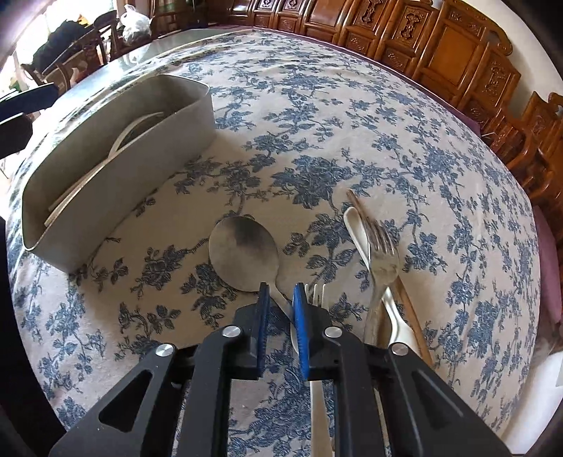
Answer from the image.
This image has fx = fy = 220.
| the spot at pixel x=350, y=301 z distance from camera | 136 mm |
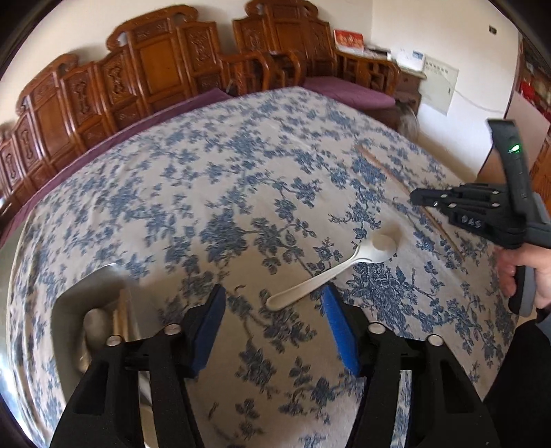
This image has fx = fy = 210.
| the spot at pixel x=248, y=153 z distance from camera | 322 mm |
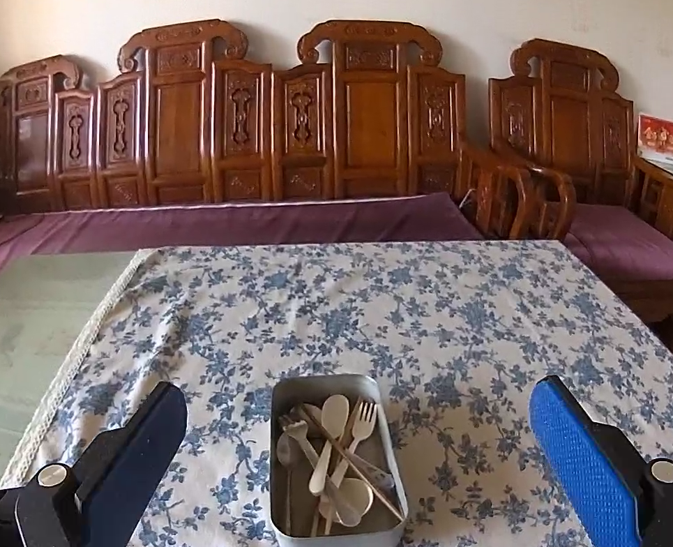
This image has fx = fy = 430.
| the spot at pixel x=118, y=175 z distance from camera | 1474 mm |
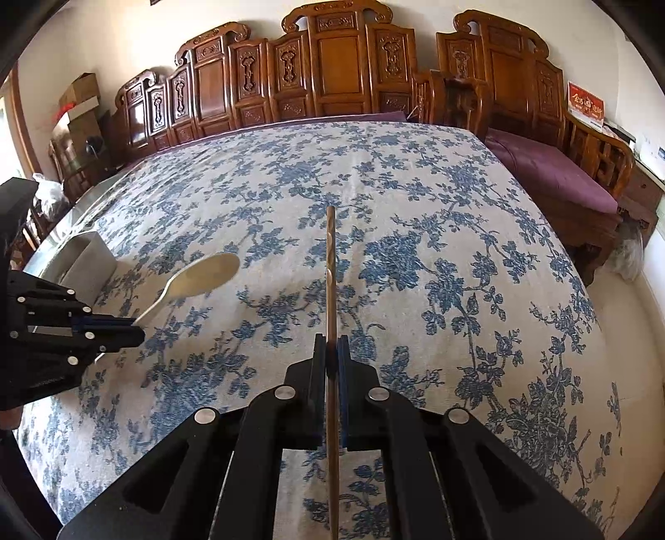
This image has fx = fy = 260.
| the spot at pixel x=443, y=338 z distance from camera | 149 mm |
